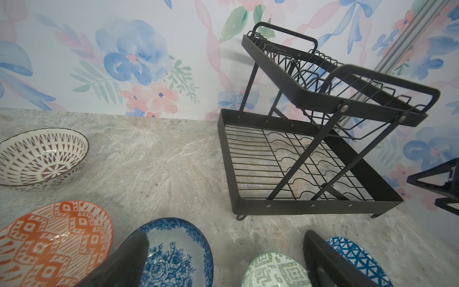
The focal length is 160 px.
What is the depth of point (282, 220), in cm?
34.0
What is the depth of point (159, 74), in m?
0.425
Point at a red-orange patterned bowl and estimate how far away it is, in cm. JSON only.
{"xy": [56, 243], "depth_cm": 21.3}
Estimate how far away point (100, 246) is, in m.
0.220
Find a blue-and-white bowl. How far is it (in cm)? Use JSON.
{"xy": [179, 264], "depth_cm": 23.2}
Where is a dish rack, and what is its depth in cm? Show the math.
Pixel: (282, 181)
Edge pixels: (292, 214), (342, 63)
Size in the image = sqrt((342 - 292)^2 + (214 - 63)^2) = 159 px
True size: about 25.3 cm
Depth = focal length * true size / size in the image = 160 * 25.3 / 159 = 25.5 cm
